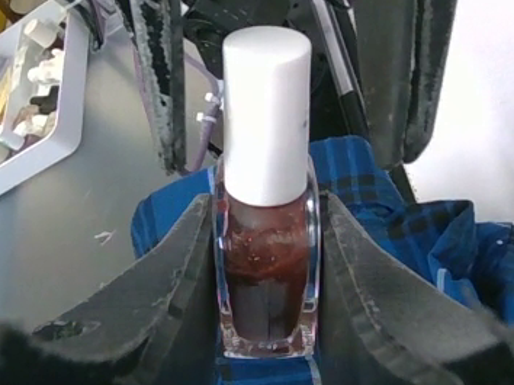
Q: Is the measured width of the bottle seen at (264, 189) below 0.9 cm?
A: no
Q: In the wrist camera image, which vertical direction is the cloth seen at (478, 259) from the bottle? Reply with down or up.
A: down
Q: Which way along the image's horizontal axis does the cloth seen at (478, 259) need to go to meet the bottle? Reply with left or right.
A: left
Q: camera-relative depth of the cloth seen at (478, 259) versus the bottle: closer or farther?
A: farther
